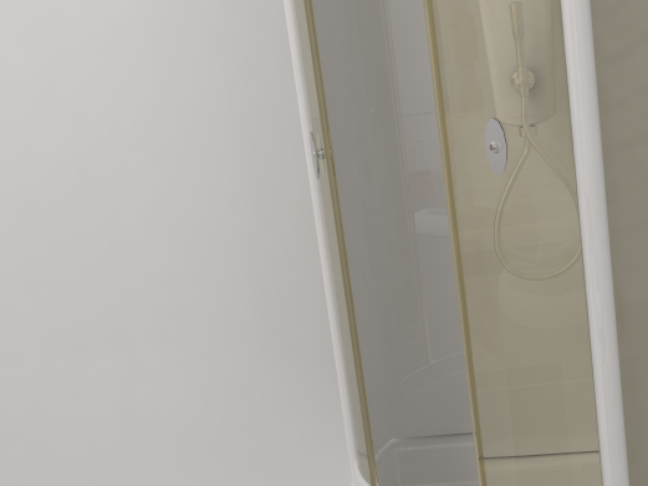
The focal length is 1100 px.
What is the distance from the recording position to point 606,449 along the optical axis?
216cm

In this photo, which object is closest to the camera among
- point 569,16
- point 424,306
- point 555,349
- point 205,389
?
point 569,16

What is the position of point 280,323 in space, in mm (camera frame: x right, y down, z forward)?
(-126, 237, 3241)

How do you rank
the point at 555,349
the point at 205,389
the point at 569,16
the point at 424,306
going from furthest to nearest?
the point at 205,389
the point at 424,306
the point at 555,349
the point at 569,16

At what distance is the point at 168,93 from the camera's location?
3.20 metres

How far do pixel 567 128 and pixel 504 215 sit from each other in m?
0.21

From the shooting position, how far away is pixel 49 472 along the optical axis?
11.4 ft

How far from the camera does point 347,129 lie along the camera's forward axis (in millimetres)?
3056

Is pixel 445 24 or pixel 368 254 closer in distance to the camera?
pixel 445 24

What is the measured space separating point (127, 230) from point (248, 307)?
42 cm

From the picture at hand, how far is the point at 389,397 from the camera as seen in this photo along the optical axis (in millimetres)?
3184

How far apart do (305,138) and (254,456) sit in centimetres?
108

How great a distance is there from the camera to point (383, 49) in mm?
3023

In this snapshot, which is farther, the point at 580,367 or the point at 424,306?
the point at 424,306

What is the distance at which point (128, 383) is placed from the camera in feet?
11.1

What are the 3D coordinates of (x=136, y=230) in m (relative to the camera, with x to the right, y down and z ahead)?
(-0.54, -0.03, 3.29)

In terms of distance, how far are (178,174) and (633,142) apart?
1.53 metres

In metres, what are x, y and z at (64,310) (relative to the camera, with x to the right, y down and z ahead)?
(-0.77, 0.20, 3.38)

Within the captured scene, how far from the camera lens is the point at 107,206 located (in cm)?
329

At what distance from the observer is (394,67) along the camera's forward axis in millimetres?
3023

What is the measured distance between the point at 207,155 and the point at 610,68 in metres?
1.43

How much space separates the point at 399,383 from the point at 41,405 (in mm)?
1123

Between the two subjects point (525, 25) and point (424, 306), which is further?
point (424, 306)
